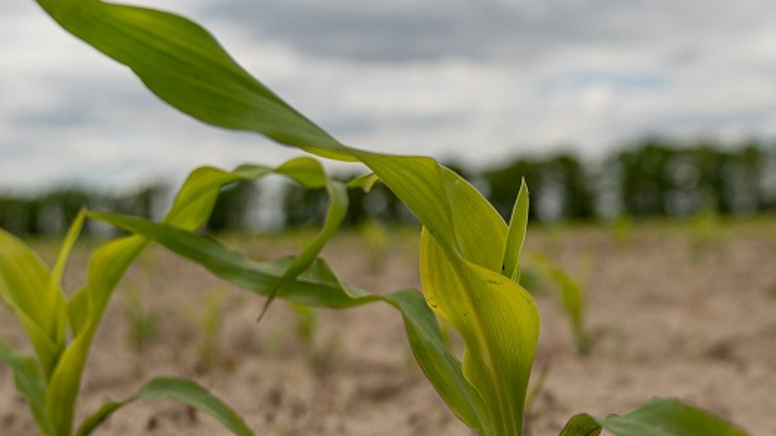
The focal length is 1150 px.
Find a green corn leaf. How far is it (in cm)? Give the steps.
Location: (329, 296)
Opposite edges: (94, 213), (483, 404)
Apparent size = √((483 − 94)² + (404 − 213)²) = 433 px
Actual size ≈ 12.8 cm
Distance from the camera = focal length × actual size / apparent size = 1150 × 12.8 / 433 = 34.0 cm
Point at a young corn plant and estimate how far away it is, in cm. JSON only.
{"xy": [448, 284], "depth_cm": 32.2}
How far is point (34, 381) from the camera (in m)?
0.42
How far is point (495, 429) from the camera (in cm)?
32.9
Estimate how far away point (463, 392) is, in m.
0.33
